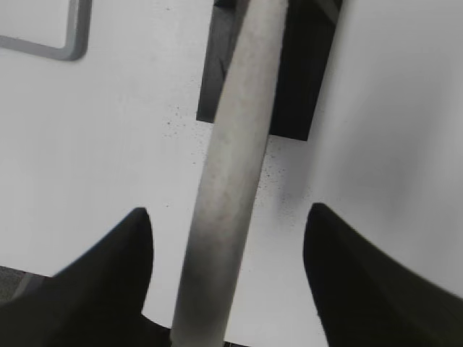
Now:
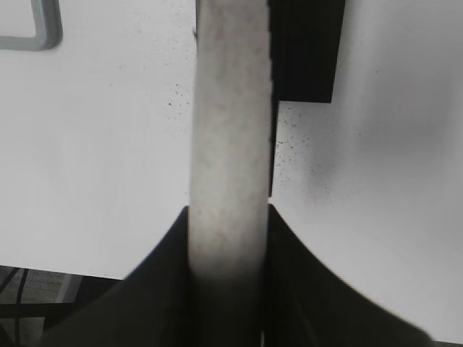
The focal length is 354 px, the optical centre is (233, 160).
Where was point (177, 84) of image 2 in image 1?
[178, 107]
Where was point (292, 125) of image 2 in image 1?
[271, 156]
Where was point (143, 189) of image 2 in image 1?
[129, 197]
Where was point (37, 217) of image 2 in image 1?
[21, 211]
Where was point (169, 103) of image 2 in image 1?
[168, 122]
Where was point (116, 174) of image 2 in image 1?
[107, 179]
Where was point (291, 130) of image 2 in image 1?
[270, 160]
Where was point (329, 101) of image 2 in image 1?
[305, 140]
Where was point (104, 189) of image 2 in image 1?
[93, 192]
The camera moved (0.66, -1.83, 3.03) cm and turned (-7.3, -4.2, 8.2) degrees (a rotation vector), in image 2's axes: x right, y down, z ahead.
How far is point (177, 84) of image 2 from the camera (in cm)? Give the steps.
Same point in image 1: (178, 107)
Lens distortion: small
Without the rotation = (178, 107) rotated by (7.3, 4.2, -8.2) degrees = (193, 67)
Disparity in y = 67 - 84 = -17 px
Pixels from centre = 67 - 160 = -93 px
Depth = (focal length × move down - pixels from centre × move ahead) / disparity = (354 × (-1.83) - (-93) × 3.03) / (-17) = (-647.82 - (-281.79)) / (-17) = -366.03 / (-17) = 21.5 cm
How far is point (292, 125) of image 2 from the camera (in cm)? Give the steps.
Same point in image 1: (271, 156)
Lens distortion: small
Without the rotation = (271, 156) rotated by (7.3, 4.2, -8.2) degrees = (294, 103)
Disparity in y = 103 - 125 = -22 px
Pixels from centre = 103 - 160 = -57 px
Depth = (focal length × move down - pixels from centre × move ahead) / disparity = (354 × (-1.83) - (-57) × 3.03) / (-22) = (-647.82 - (-172.71)) / (-22) = -475.11 / (-22) = 21.6 cm
